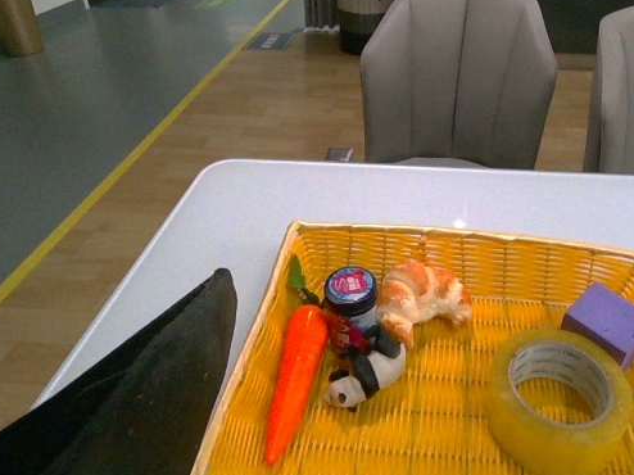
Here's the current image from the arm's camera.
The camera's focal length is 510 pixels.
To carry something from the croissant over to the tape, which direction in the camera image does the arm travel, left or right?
right
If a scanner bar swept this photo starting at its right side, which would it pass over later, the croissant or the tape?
the croissant
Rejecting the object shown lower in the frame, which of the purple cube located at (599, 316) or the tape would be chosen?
the purple cube
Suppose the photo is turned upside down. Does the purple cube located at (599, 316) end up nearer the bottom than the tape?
yes
